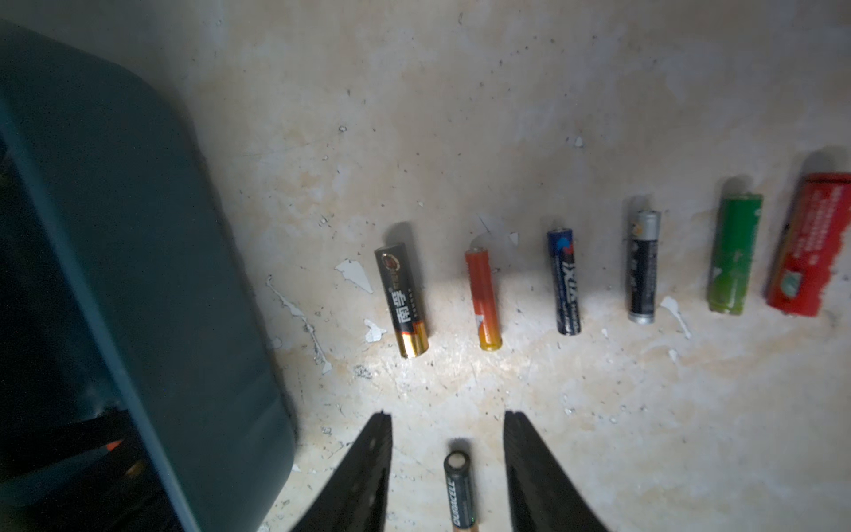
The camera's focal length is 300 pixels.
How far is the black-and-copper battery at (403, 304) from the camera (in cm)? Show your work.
Actual span ~ 4.8 cm
Edges: (389, 246), (416, 356)
Span in pixels = sqrt((416 - 389)**2 + (356 - 246)**2) = 113 px
Depth = focal length * actual span / span in pixels = 300 * 4.8 / 113 = 12.7 cm
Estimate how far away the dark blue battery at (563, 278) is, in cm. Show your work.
Actual span ~ 4.2 cm
Edges: (559, 228), (568, 334)
Span in pixels = sqrt((568 - 559)**2 + (334 - 228)**2) = 106 px
Depth = focal length * actual span / span in pixels = 300 * 4.2 / 106 = 11.9 cm
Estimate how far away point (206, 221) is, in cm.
14.0
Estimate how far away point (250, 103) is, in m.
0.138
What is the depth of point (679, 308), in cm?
12.6
